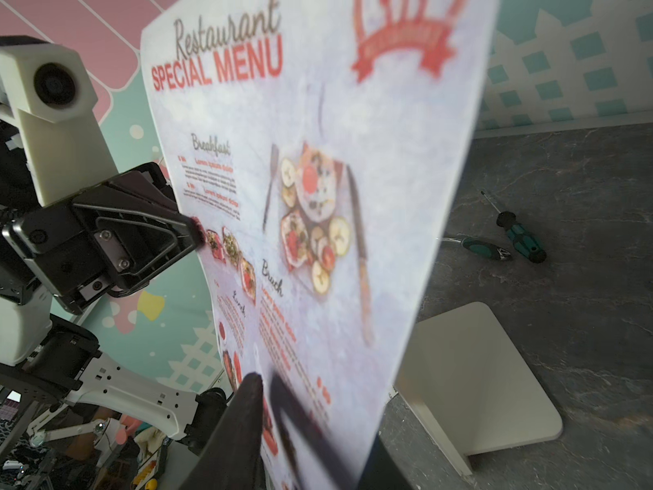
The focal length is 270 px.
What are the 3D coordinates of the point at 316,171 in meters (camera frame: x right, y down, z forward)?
(-0.003, -0.015, 0.060)

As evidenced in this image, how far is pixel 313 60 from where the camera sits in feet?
0.17

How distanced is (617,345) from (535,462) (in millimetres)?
127

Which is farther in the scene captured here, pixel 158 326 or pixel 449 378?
pixel 158 326

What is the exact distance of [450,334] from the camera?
1.324 ft

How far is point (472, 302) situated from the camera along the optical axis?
1.329 ft

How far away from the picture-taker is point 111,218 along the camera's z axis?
0.504 feet

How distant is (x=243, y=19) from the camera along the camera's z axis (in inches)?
2.57

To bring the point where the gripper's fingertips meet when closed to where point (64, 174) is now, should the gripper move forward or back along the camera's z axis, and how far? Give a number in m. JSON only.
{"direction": "forward", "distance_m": 0.052}

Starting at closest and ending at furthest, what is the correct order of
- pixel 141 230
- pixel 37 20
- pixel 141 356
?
1. pixel 141 230
2. pixel 37 20
3. pixel 141 356

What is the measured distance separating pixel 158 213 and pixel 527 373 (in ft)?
1.26

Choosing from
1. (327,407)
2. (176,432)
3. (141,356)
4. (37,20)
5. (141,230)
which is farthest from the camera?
(141,356)

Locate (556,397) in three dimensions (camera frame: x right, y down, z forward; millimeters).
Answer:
(221, 138, 300)

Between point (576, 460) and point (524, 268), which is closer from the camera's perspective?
point (576, 460)

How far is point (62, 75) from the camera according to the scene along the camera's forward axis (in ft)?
0.42

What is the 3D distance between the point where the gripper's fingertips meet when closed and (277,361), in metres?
0.01

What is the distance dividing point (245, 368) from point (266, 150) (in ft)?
0.35

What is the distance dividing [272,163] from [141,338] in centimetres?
86.1

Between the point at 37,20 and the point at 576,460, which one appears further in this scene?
the point at 37,20

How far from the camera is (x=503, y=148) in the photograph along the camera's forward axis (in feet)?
1.73

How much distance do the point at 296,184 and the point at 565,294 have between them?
39.1 centimetres

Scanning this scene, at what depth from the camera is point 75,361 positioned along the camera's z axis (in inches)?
14.75

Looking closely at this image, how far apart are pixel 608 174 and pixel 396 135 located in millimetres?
479

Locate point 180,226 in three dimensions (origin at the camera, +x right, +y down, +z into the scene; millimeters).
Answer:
(-84, -10, 148)

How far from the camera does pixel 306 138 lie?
60 mm

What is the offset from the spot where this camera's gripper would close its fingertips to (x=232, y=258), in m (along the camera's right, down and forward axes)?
(-0.032, -0.042, 0.025)

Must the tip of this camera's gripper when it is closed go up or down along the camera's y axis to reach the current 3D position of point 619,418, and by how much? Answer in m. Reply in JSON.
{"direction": "down", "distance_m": 0.088}
